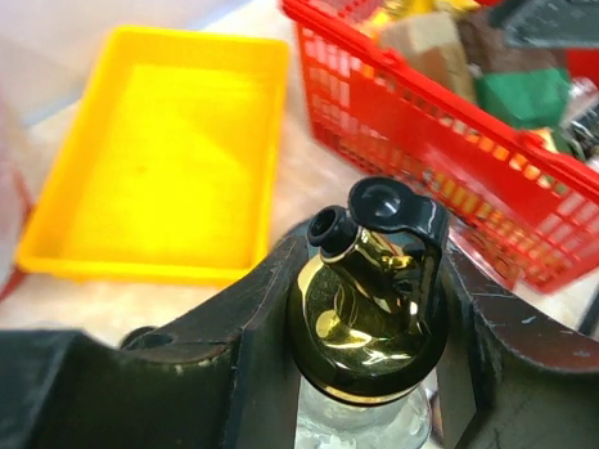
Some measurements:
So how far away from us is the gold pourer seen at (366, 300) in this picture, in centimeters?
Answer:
11.0cm.
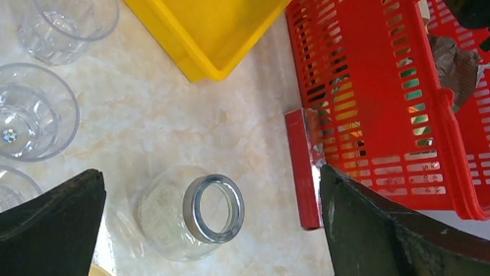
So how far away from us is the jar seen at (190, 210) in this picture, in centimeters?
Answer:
36.7cm.
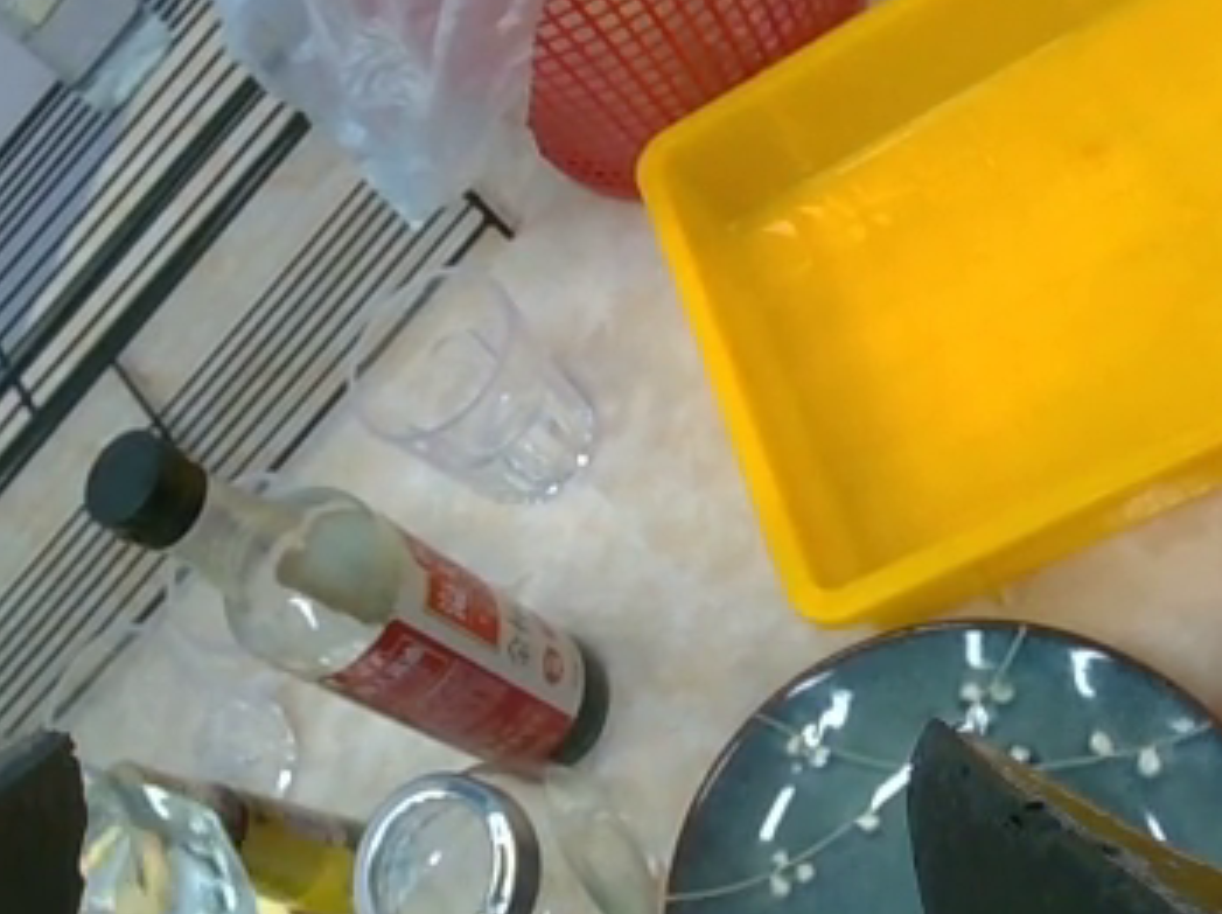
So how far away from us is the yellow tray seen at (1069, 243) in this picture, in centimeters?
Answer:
54.8cm.
